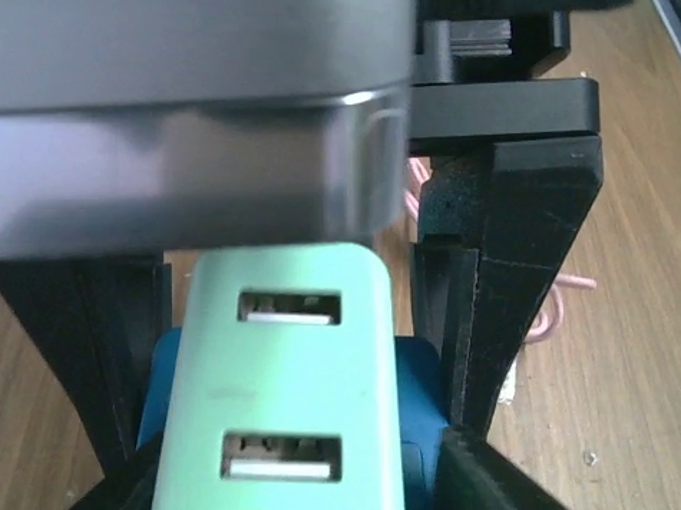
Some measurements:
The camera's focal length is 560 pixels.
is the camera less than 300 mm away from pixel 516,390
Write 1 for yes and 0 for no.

1

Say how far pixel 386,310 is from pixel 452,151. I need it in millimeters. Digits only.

41

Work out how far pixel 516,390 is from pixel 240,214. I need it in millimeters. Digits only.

197

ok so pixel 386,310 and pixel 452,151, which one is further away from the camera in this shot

pixel 452,151

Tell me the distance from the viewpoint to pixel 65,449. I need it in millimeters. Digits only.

183

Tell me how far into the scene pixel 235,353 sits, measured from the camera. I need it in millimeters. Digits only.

64

